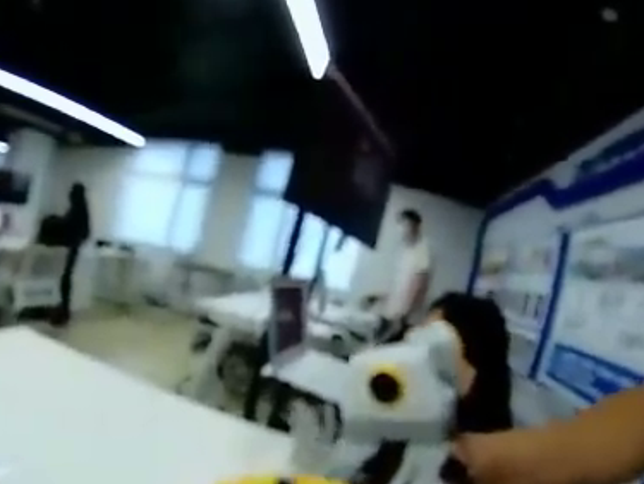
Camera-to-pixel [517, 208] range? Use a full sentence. From the lens, pixel [517, 208] is about 3.23 meters away.
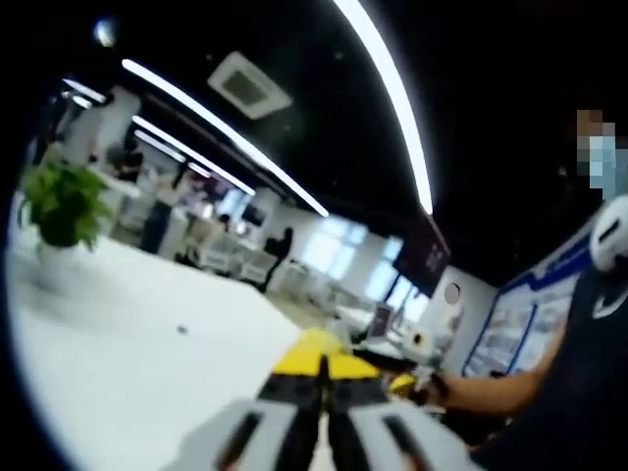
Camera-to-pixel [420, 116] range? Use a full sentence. From the lens, pixel [420, 116] is about 1.56 meters away.
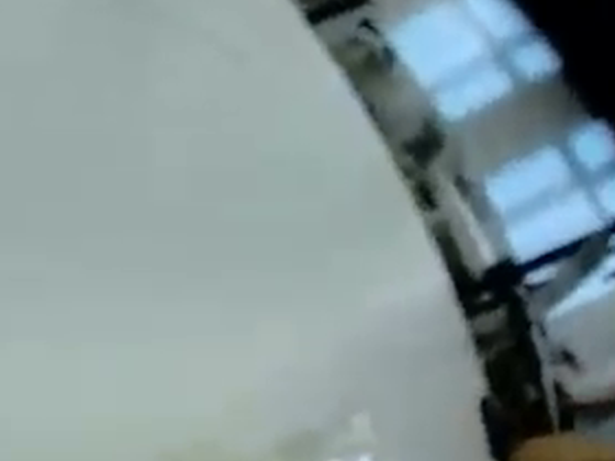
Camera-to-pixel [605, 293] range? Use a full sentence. From the lens, pixel [605, 293] is about 3.50 meters away.
